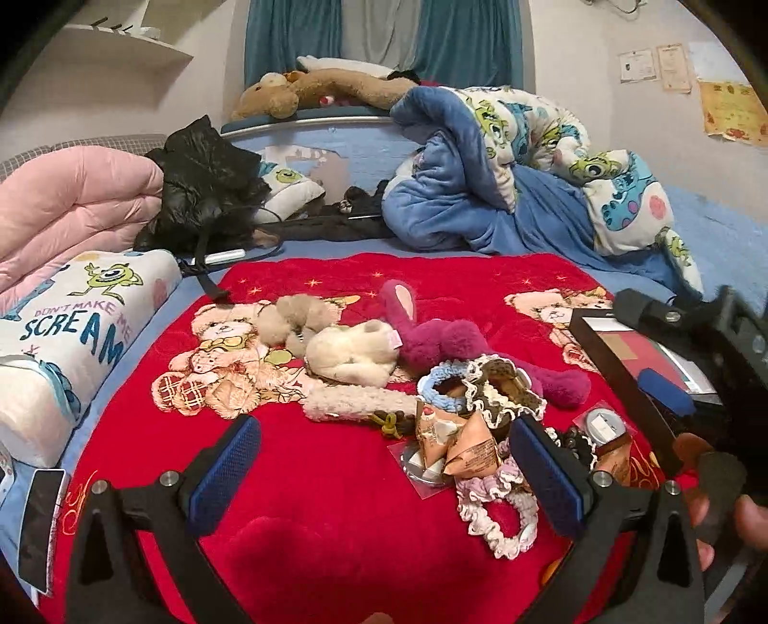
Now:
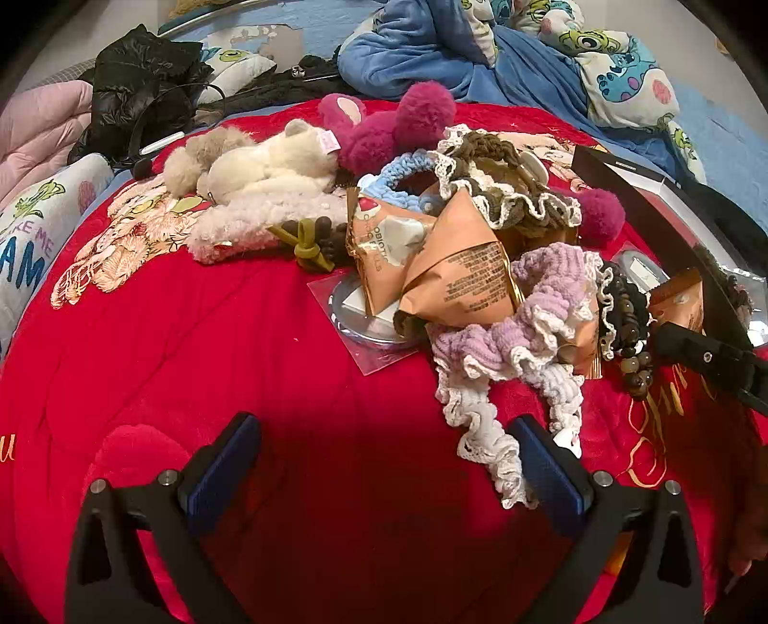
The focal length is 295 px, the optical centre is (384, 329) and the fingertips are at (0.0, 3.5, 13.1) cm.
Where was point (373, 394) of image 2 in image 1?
[426, 509]
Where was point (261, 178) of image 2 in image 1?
[348, 361]
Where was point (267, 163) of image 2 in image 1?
[352, 351]
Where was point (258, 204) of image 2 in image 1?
[358, 394]
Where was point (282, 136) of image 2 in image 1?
[361, 329]
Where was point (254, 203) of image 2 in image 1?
[355, 393]
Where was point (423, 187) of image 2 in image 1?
[456, 386]
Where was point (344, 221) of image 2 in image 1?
[411, 413]
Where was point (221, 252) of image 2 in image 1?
[329, 417]
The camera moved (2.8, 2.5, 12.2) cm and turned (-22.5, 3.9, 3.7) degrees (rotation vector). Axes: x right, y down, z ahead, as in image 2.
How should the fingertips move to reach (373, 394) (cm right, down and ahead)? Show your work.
Match in image 1: (426, 509)
Lens distortion: too large to triangulate
Estimated depth ≈ 11.2 cm
Right of the camera = (x - centre x) × depth / focal length = (373 - 384) × 11.2 / 295 = -0.4 cm
Down from the camera = (y - centre y) × depth / focal length = (394 - 329) × 11.2 / 295 = 2.5 cm
From the fingertips = (right, down, depth) - fingertips = (-0.4, 2.5, 11.2) - (0.0, 3.5, 13.1) = (-0.4, -1.0, -1.9) cm
Between the fingers? maybe
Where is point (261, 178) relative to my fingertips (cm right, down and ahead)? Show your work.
Match in image 1: (348, 361)
Lens distortion: too large to triangulate
Estimated depth ≈ 18.3 cm
Right of the camera ≈ -9.1 cm
Down from the camera ≈ -11.1 cm
From the fingertips = (right, down, depth) - fingertips = (-9.1, -11.1, 18.3) - (0.0, 3.5, 13.1) = (-9.1, -14.6, 5.2) cm
Between the fingers? no
